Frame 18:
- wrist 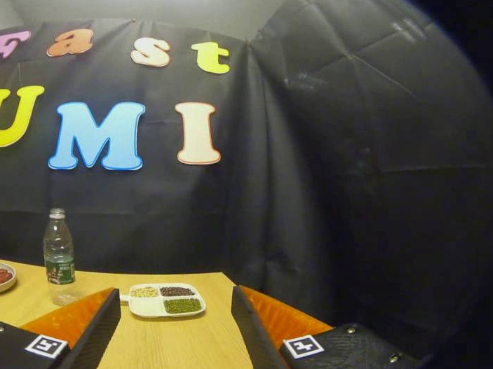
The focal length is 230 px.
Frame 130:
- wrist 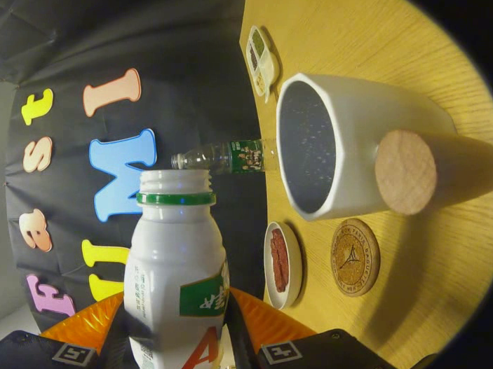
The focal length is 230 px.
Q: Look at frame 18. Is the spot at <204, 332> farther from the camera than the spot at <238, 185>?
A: no
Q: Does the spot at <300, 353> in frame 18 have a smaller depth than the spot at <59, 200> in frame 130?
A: yes
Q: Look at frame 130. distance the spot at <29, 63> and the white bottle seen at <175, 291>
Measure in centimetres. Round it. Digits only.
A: 122
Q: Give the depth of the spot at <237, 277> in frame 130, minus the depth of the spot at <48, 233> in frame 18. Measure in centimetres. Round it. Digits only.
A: 46
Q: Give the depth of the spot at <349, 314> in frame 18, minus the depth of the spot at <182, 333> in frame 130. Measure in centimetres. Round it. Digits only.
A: 51
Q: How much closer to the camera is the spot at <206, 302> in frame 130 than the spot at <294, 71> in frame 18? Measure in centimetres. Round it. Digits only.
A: 70
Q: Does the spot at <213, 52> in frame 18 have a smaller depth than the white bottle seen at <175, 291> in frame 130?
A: no
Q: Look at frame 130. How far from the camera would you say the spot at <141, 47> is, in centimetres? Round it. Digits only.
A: 69
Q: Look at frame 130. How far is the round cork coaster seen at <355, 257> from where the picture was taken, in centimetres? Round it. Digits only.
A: 20
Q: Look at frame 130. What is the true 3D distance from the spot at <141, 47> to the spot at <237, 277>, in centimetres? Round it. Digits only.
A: 107
